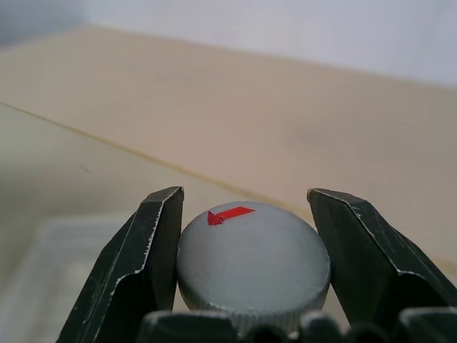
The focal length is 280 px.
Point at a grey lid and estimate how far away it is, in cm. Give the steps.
Pixel: (258, 266)
Endpoints: (176, 267), (329, 267)
Apparent size = 329 - 176 = 153 px
Real size ≈ 4.2 cm
Distance from the camera = focal length · real size / apparent size = 280 · 4.2 / 153 = 7.7 cm
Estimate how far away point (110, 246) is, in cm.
6.6
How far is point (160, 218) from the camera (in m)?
0.07
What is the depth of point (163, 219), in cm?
7.5
